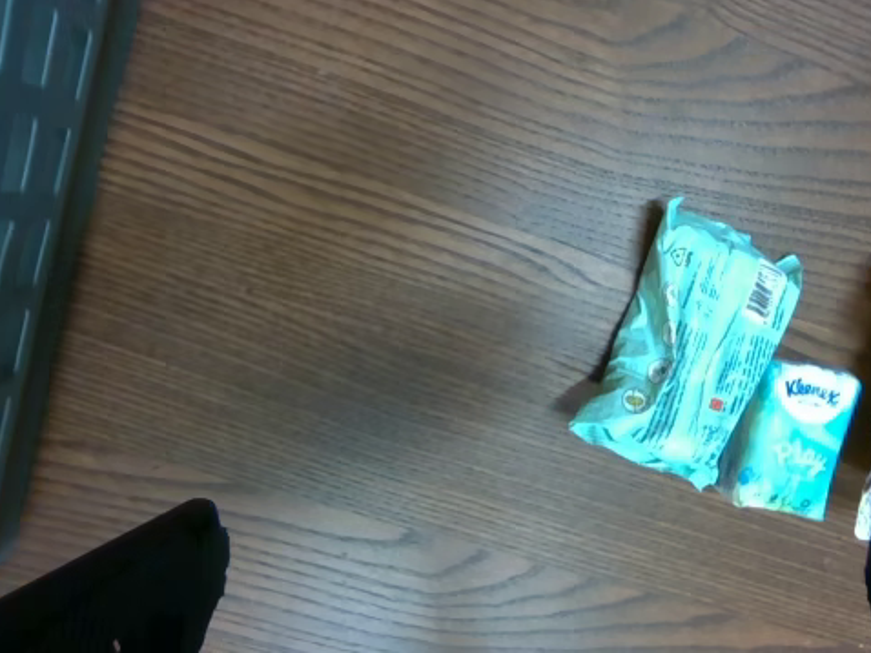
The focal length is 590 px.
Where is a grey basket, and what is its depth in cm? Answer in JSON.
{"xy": [28, 75], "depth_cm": 19.1}
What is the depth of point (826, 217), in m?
0.30
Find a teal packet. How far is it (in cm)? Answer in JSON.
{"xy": [707, 316], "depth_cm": 27.3}
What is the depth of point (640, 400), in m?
0.27
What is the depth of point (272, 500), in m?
0.30
